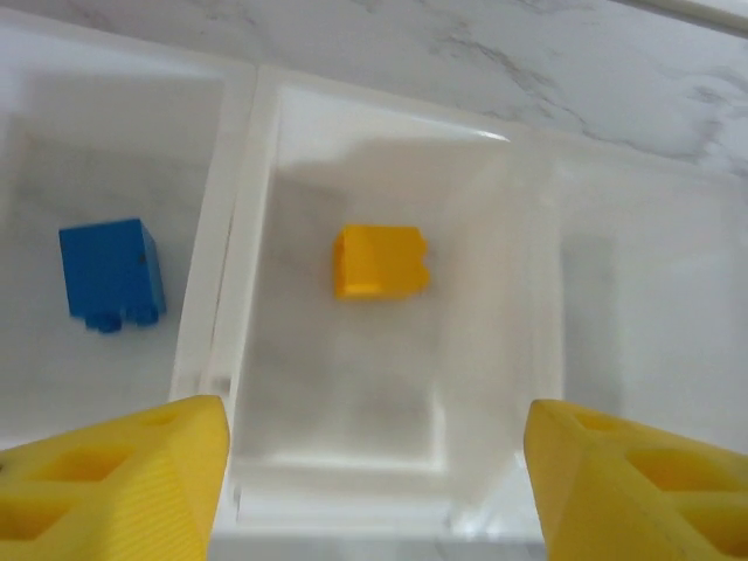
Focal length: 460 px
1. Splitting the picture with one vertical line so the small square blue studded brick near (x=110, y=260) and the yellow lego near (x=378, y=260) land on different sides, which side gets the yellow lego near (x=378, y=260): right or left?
Right
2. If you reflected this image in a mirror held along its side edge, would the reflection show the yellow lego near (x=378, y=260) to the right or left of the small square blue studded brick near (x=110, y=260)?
Left
